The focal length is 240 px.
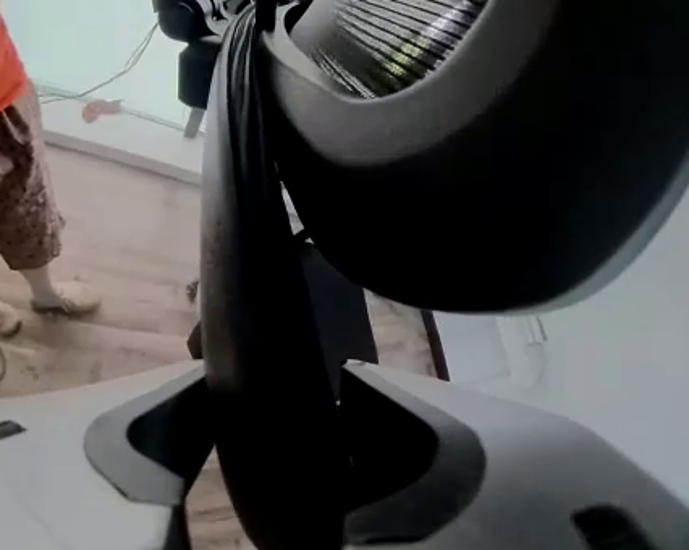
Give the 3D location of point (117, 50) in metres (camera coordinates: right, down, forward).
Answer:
(-1.173, -1.195, 0.599)

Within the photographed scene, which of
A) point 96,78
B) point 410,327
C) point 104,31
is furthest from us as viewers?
point 410,327

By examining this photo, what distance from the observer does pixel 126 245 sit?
75.3 cm

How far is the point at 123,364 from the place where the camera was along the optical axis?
2.025 ft

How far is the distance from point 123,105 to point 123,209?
73.3 cm

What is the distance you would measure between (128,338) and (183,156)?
3.128 feet

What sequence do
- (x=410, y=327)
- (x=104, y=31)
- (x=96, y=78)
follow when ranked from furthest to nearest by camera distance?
(x=410, y=327) > (x=96, y=78) > (x=104, y=31)

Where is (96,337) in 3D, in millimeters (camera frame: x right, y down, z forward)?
(-823, 261, 575)

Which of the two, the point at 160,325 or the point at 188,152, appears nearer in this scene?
the point at 160,325

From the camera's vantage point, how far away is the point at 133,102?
0.823 metres

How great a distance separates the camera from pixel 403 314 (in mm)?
1864

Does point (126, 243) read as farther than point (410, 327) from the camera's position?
No

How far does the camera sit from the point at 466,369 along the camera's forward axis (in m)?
1.690

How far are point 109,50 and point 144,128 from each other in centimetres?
54.4

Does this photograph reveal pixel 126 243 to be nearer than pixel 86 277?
No

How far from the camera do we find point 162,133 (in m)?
0.955

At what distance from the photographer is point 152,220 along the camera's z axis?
0.865 metres

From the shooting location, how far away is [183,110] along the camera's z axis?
3.083 ft

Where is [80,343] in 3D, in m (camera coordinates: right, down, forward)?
(-0.855, 0.285, 0.527)

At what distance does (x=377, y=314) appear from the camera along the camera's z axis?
1673 millimetres

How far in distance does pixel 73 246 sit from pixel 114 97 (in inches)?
38.34

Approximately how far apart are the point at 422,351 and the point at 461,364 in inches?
11.36

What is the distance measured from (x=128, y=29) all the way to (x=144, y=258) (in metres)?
1.267
